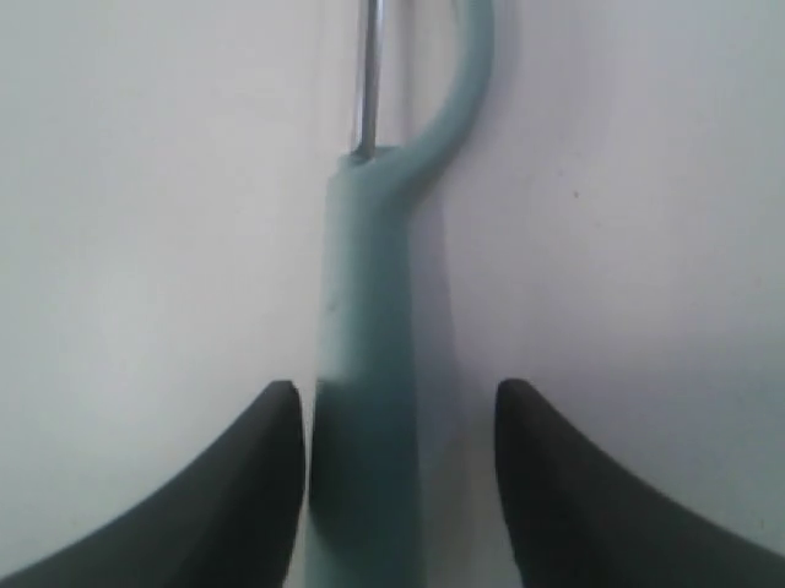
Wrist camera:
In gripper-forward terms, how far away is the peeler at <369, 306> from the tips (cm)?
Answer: Close to 0.9 centimeters.
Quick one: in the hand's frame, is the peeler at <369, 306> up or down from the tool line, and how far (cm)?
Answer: Move the gripper 2.3 centimeters up.
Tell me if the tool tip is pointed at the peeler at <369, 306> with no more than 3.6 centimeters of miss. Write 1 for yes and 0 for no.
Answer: 1
